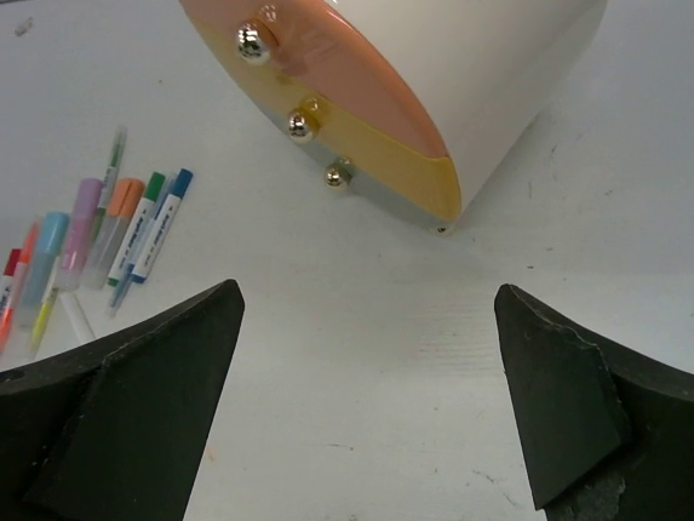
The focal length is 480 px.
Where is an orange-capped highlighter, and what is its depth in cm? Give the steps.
Location: (127, 193)
Edges: (91, 288), (133, 178)
Span in pixels = √((133 - 91)² + (288 - 178)²) = 118 px
Real span ≈ 11.8 cm
Distance from the camera = focal length · real span / span in pixels = 480 · 11.8 / 118 = 48.0 cm
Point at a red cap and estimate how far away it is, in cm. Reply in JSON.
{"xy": [15, 252], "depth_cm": 49.9}
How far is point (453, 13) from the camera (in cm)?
22.6
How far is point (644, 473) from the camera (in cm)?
6.7
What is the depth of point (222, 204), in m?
0.471
